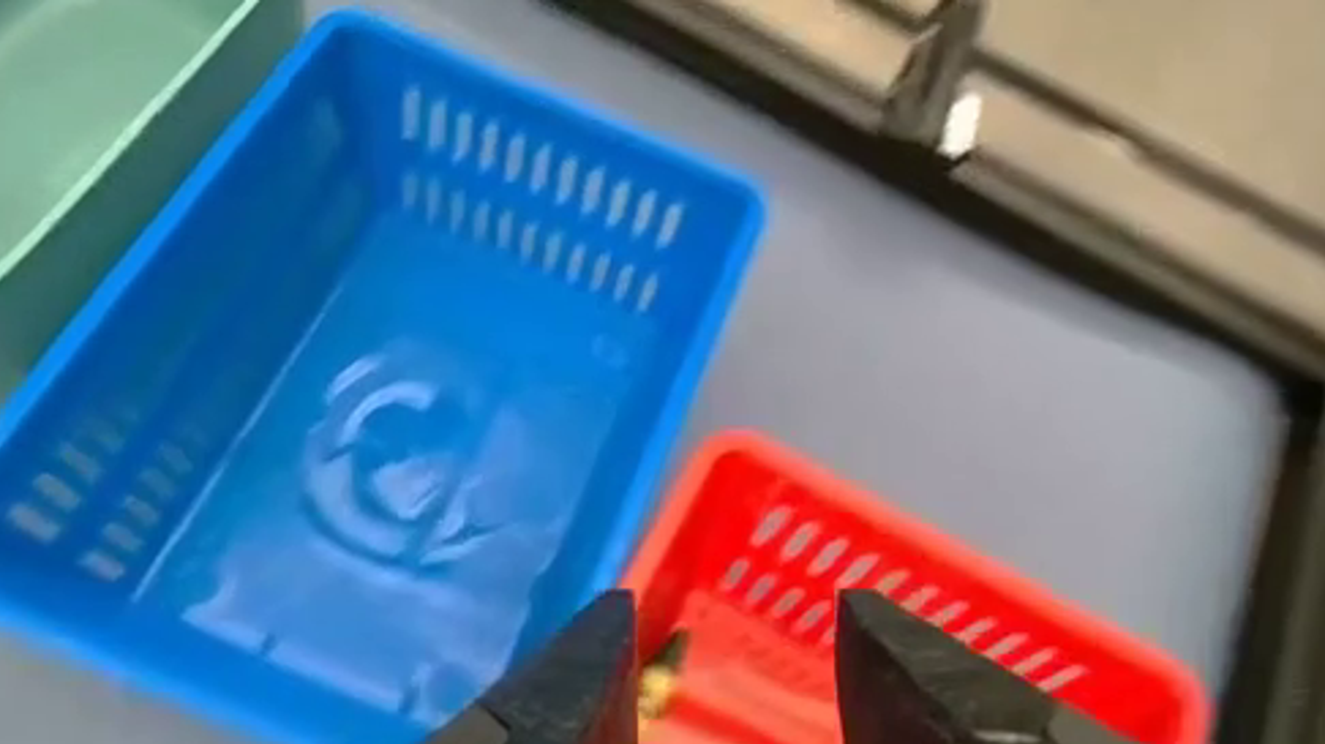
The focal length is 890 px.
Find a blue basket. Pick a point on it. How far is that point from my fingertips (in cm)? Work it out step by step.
Where the fingertips would meet: pixel (744, 639), depth ≈ 10.9 cm
Blue basket: pixel (298, 491), depth ≈ 21.6 cm
Forward = object depth − fingertip depth = 21.6 − 10.9 = 10.7 cm
Right of the fingertips ≈ -9.8 cm
Down from the fingertips ≈ -1.8 cm
Straight-line distance = √(forward² + right² + down²) = √(10.7² + (-9.8)² + (-1.8)²) = 14.6 cm
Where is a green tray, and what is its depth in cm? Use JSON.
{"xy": [1, 121], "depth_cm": 23.7}
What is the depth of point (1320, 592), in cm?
24.6
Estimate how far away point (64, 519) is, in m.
0.17
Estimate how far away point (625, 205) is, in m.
0.22
